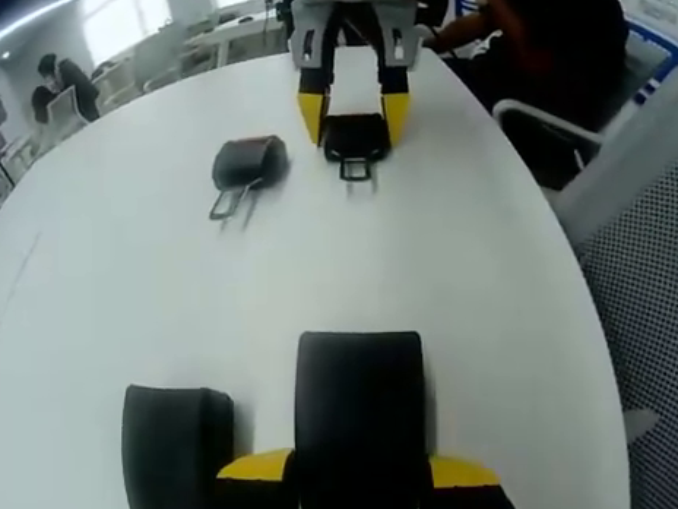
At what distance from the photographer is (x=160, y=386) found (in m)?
0.136

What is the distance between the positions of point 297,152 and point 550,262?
0.699 ft

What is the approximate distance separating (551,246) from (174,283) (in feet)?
0.820

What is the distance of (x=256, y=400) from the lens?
13.0cm

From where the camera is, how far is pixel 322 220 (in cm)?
20.1

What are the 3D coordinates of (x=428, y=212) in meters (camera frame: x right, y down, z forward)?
(0.059, -0.029, 0.199)

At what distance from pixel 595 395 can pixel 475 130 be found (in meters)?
0.256

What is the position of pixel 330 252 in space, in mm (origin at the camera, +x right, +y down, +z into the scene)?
(-5, -1, 183)

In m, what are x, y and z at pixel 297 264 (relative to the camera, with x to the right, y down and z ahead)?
(-0.024, 0.005, 0.179)

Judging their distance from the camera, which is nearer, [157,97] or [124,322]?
[124,322]

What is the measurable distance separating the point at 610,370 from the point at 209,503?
20.0 cm

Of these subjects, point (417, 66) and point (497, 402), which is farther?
point (417, 66)

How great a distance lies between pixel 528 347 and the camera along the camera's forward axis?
0.440 feet

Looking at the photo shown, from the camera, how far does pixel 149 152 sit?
31.7cm

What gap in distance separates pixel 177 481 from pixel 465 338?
0.145 m

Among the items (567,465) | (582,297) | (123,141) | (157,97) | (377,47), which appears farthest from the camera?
(157,97)

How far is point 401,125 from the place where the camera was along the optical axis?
23.6cm

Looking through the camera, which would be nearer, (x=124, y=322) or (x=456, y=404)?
(x=456, y=404)

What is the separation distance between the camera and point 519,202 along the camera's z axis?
203mm

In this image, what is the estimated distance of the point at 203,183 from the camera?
0.810 ft

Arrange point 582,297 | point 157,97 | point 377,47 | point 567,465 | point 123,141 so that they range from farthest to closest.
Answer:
1. point 157,97
2. point 123,141
3. point 377,47
4. point 582,297
5. point 567,465

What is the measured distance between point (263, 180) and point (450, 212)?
5.56 inches

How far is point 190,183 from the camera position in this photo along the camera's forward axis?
25.1 centimetres
